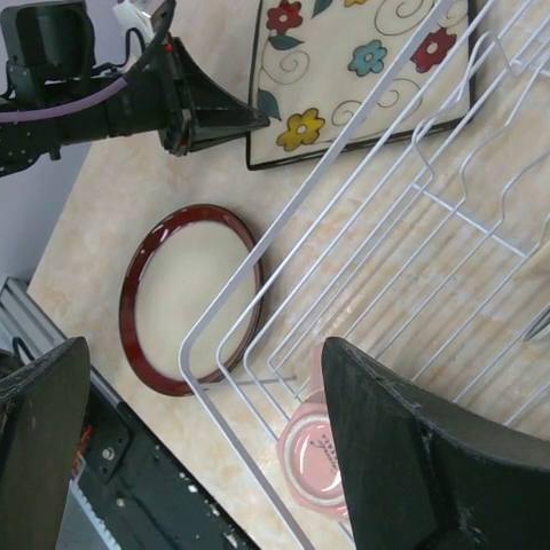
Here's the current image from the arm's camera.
Q1. Does the end effector have to travel left to line up with the brown-rimmed plate at [203, 269]?
A) Yes
B) No
A1. A

Q2. L/R offset to the dish rack at [395, 277] from the tips?
A) left 5.8 in
B) right 5.8 in
A2. B

Q3. Does the TCP fall short of the brown-rimmed plate at [203, 269] after 4.8 in along its heading?
A) No
B) Yes
A3. B

